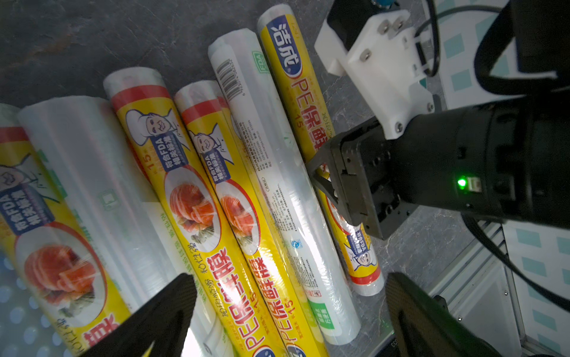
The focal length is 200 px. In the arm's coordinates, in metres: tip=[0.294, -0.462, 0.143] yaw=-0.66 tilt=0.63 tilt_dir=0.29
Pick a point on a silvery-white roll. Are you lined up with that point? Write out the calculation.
Silvery-white roll: at (236, 53)
Spot straight below the gripper: (248, 237)
Error right in the picture ≈ -0.012 m
Error up in the picture ≈ 0.145 m
Picture right, in the arm's axes = (cos(yaw), sin(yaw)) = (cos(-0.66), sin(-0.66)) = (0.790, -0.613)
Picture up, in the arm's axes = (-sin(yaw), cos(yaw)) = (0.613, 0.790)
Move = error right × picture right + error up × picture up = -0.012 × (0.790, -0.613) + 0.145 × (0.613, 0.790) = (0.079, 0.122) m
Target = tip + move = (0.294, -0.462) + (0.079, 0.122) = (0.373, -0.340) m
Length of the move = √(0.079² + 0.122²) = 0.145 m
Lined up (within 0.02 m)? 0.145 ≥ 0.02, so no
